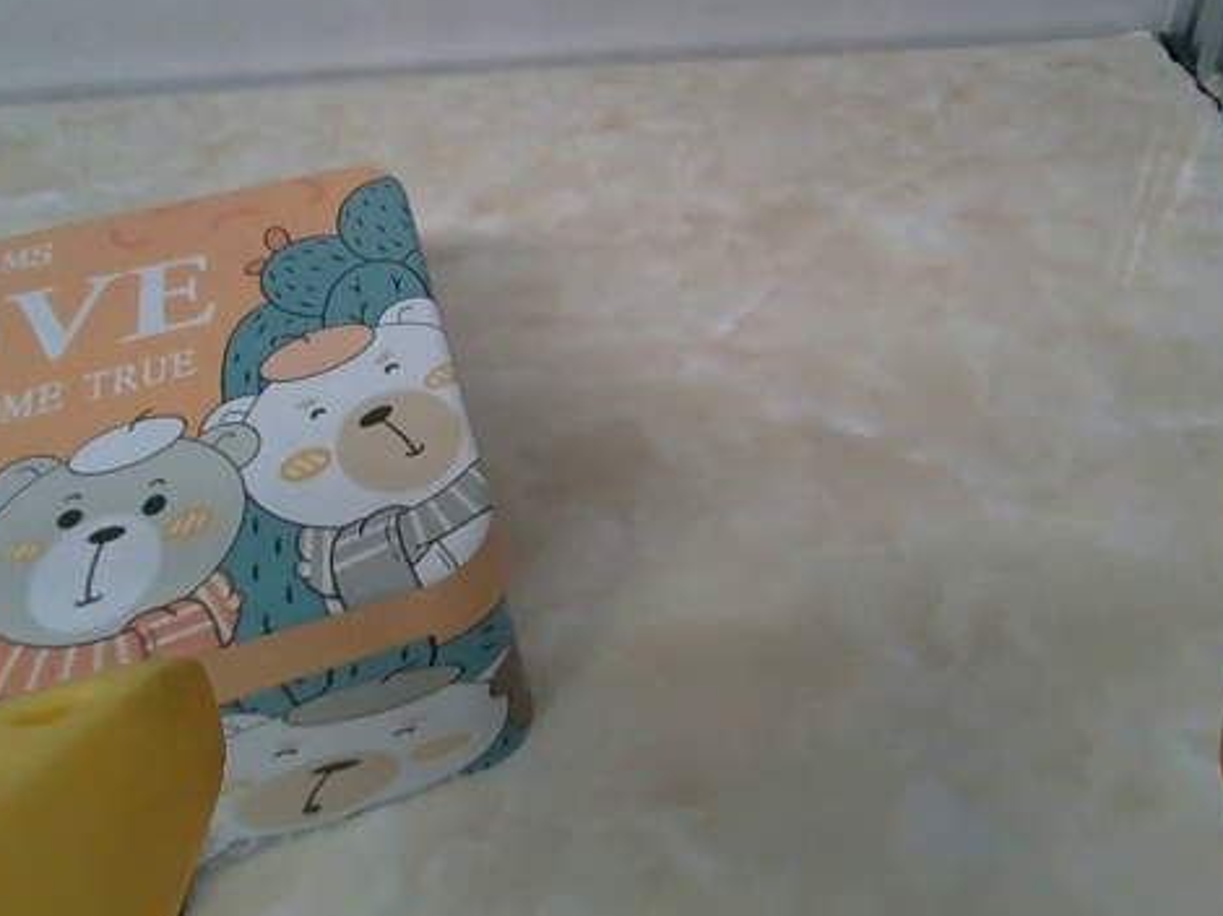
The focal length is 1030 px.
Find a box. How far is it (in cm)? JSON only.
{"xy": [183, 435], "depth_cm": 18.9}
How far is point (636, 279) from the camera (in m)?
0.336
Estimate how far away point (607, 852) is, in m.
0.203
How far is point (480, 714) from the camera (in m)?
0.201
